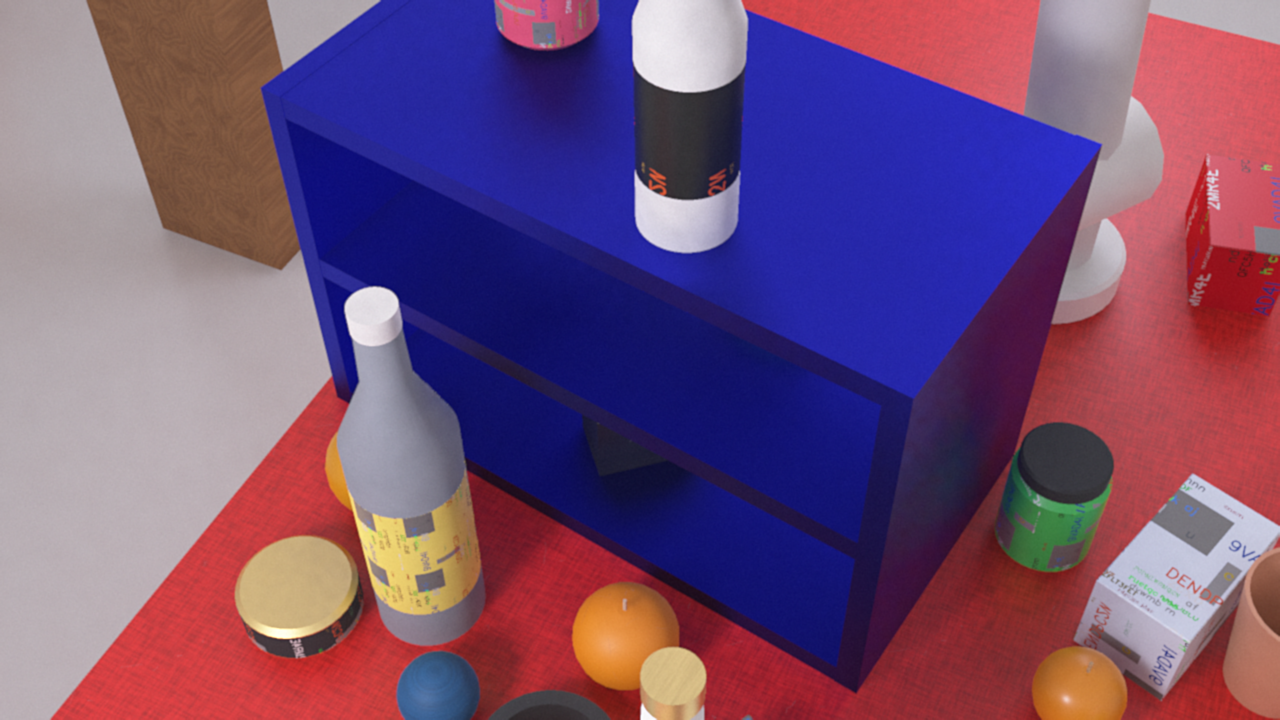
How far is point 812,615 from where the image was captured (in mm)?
1029

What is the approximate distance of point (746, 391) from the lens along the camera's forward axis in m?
0.976

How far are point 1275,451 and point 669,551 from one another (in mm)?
480

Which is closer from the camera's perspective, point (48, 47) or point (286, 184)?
point (286, 184)

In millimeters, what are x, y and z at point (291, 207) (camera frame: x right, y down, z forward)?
(-244, -107, 1038)

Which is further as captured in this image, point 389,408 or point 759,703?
point 759,703

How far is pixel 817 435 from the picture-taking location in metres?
0.950

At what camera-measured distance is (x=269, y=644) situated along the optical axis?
1017mm

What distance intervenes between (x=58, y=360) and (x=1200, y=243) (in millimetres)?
1564

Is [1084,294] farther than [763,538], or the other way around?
[1084,294]

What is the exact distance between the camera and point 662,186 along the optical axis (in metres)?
0.823

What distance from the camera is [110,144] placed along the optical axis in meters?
2.430

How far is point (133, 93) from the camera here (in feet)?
6.819

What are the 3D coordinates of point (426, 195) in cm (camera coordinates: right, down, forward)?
(-15.9, -12.3, 110.9)

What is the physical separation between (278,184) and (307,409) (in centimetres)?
103.6

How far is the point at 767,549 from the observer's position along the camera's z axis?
3.500 feet

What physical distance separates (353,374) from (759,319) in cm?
45.3
